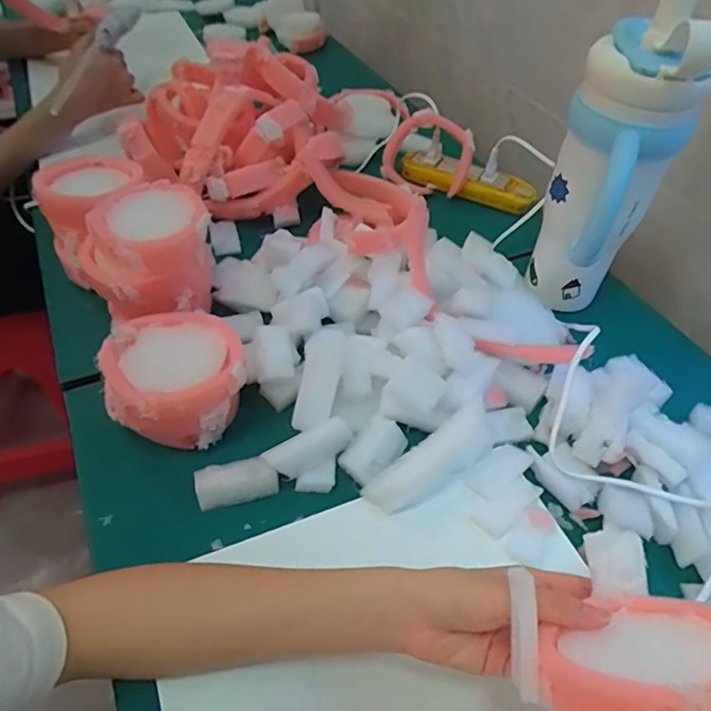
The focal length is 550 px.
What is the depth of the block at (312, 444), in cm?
43.5
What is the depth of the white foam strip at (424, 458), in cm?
43.4
